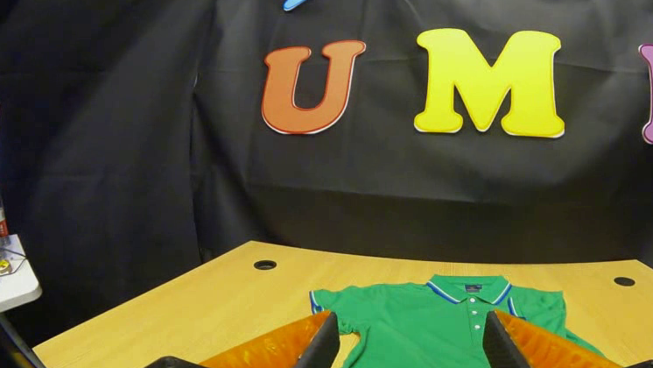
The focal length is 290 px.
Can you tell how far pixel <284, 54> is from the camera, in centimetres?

about 75.5 cm

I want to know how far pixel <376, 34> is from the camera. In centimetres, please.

about 64.7 cm

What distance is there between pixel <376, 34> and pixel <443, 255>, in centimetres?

about 67.1 cm

